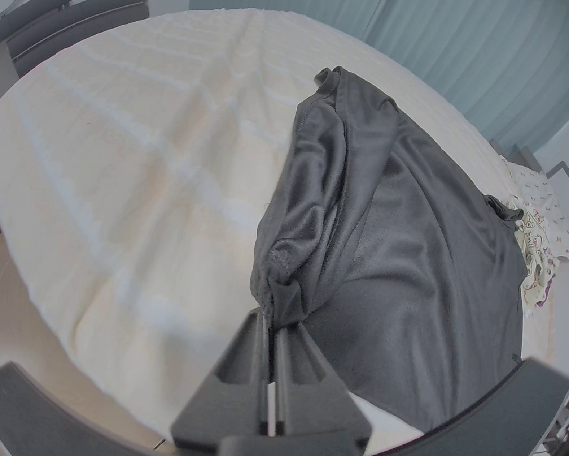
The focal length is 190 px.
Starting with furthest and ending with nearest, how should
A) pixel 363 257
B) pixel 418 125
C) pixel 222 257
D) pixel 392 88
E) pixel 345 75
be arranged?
1. pixel 392 88
2. pixel 418 125
3. pixel 345 75
4. pixel 363 257
5. pixel 222 257

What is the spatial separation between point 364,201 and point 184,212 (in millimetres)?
126

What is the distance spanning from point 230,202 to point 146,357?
0.103 m

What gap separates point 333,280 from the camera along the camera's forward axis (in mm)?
108

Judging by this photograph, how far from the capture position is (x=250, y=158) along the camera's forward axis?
0.135 metres

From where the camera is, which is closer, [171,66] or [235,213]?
[235,213]

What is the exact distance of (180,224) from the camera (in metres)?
0.102

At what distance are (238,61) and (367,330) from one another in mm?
322

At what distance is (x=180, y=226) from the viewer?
10.1 centimetres

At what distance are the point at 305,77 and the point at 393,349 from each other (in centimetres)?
33.2

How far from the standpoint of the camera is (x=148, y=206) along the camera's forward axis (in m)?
0.099

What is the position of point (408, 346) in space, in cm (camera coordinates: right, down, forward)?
(9.2, 8.7, 11.1)

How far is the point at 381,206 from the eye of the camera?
149mm

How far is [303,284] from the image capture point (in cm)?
9.7

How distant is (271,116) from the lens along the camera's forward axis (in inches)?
6.39

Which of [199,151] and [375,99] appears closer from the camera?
[199,151]

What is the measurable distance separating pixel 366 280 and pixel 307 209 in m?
0.062

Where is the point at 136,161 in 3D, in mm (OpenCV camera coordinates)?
(-107, -47, 107)

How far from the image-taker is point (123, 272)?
0.082 metres

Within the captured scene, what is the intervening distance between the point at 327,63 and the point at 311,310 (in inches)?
16.92

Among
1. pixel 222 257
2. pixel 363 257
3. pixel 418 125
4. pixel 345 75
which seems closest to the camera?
pixel 222 257

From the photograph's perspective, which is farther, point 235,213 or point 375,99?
point 375,99

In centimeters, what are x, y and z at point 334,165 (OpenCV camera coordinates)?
(4.0, -4.9, 14.2)
